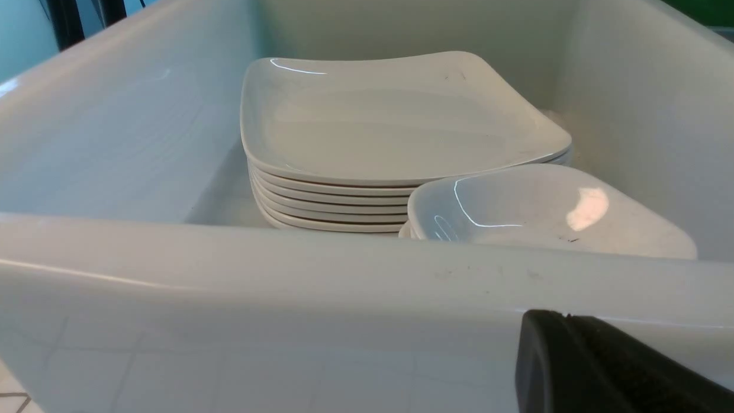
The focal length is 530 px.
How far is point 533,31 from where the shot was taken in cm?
57.4

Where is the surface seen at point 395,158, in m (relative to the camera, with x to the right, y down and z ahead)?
(0.021, -0.036, 0.402)

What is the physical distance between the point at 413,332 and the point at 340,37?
0.508 m

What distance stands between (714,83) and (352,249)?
297mm

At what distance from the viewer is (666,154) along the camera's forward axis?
1.210 feet

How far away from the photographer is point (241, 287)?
0.129 metres

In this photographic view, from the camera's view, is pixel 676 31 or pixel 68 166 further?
pixel 676 31

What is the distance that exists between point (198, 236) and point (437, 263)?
63 mm

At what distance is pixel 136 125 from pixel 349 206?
0.484ft

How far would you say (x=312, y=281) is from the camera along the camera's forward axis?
0.422 feet

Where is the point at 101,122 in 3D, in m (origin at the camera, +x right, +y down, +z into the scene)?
(-0.154, -0.048, 0.311)

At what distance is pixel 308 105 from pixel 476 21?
0.219 m

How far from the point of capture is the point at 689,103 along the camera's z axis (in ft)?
1.145

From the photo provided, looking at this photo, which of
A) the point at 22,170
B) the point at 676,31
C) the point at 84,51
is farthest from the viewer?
the point at 676,31

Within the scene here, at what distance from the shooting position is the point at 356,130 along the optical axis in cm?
44.1

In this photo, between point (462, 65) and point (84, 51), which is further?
point (462, 65)

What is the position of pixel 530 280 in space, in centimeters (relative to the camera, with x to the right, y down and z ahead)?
(3.9, 1.8, 12.8)

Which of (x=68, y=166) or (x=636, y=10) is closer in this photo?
(x=68, y=166)

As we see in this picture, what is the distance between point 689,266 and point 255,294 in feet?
0.349

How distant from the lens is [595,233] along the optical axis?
0.289 metres

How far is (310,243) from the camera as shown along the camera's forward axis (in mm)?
139

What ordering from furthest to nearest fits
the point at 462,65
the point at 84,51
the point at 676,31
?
the point at 462,65 > the point at 676,31 > the point at 84,51

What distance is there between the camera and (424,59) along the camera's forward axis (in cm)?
55.4
